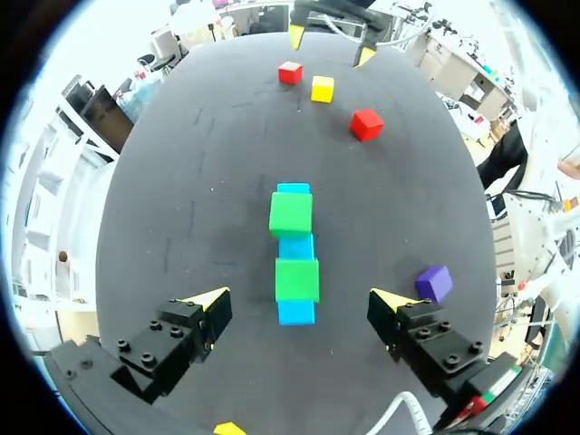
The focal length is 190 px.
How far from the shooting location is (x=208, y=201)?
0.21 meters

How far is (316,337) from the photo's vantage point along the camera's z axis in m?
0.17

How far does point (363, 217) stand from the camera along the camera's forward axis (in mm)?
204

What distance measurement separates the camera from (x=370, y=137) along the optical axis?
23.0cm

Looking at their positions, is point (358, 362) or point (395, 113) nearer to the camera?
point (358, 362)

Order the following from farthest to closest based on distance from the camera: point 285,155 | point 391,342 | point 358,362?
point 285,155
point 358,362
point 391,342

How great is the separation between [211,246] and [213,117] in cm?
20.1

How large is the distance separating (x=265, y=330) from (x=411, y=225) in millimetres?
204

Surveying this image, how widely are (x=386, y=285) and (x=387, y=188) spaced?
0.375 ft

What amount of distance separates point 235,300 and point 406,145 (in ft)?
1.00

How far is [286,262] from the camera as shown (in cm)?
13.2

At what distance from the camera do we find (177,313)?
0.200 ft

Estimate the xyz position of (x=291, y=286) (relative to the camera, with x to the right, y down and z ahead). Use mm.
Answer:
(-5, 45, 126)

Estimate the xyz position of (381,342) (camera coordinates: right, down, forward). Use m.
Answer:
(0.091, 0.133, 0.167)

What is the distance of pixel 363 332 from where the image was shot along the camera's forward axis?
17.1cm

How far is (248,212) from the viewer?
0.20 meters

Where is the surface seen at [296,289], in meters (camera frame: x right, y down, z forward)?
(-0.002, 0.047, 0.126)

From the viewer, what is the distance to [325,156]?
0.23m

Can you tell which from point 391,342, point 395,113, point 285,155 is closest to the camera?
point 391,342

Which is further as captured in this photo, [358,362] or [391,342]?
[358,362]

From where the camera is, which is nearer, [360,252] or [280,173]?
[360,252]

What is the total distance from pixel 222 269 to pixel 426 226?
247 mm

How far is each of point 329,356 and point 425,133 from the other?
355 millimetres
